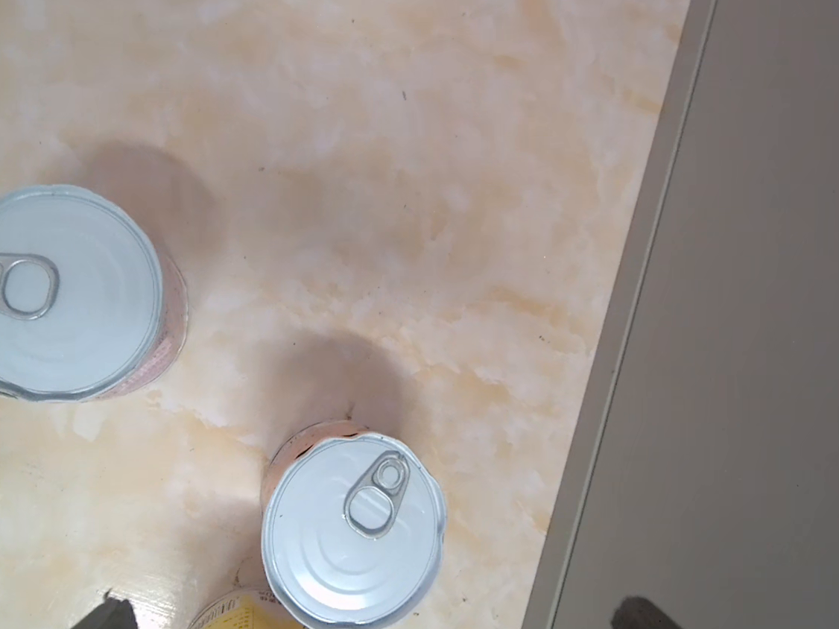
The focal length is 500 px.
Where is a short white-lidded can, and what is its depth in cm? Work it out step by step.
Position in the image: (354, 504)
Edge pixels: (263, 525), (444, 530)
Span in the image = sqrt((444 - 263)**2 + (530 - 525)**2) = 181 px
Actual span ~ 7.3 cm
Depth = focal length * actual span / span in the image = 500 * 7.3 / 181 = 20.2 cm
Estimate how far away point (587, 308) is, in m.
0.29
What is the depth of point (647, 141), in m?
0.31
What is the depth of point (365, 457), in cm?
20.2
